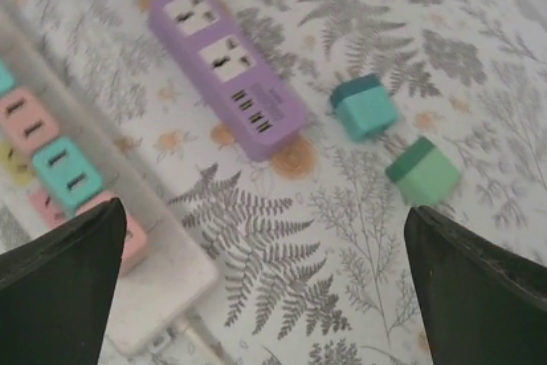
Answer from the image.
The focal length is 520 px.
Operator: A horizontal scan of the image sees the white power strip before the teal plug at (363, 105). At which edge, right or left, does the scan finish?
Robot: right
Operator: If x increases rightward in the image, is the image x of the white power strip minus the image x of the teal plug negative or positive?
Robot: negative
Operator: If the photo were flipped upside down, which of the white power strip or the teal plug would end up nearer the bottom edge?
Robot: the teal plug
